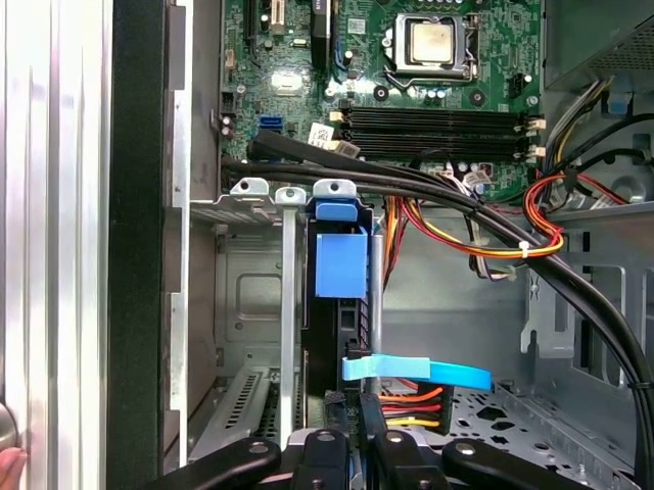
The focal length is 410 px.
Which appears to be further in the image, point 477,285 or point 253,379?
point 477,285

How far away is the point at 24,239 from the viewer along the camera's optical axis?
313mm

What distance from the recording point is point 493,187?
1.025ft

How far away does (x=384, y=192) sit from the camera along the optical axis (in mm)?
241

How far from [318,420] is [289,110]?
22.5 centimetres

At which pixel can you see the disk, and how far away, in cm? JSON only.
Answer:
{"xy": [342, 317], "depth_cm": 17.0}

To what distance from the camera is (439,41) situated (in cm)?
30.6

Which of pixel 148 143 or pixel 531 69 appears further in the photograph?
pixel 531 69

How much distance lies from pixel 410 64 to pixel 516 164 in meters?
0.11

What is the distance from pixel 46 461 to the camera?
0.32 metres

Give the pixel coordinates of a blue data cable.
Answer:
(419, 371)

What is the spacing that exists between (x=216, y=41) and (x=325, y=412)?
0.865 ft

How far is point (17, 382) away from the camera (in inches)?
12.39

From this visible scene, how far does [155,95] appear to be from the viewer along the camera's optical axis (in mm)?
146

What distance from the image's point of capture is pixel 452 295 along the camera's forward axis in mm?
330

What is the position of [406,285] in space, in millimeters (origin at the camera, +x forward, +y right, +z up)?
(327, 64, -28)

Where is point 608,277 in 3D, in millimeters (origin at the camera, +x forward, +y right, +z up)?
(242, 170, -16)

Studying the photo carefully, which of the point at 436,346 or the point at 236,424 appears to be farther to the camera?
the point at 436,346

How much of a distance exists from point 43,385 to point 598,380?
15.75 inches
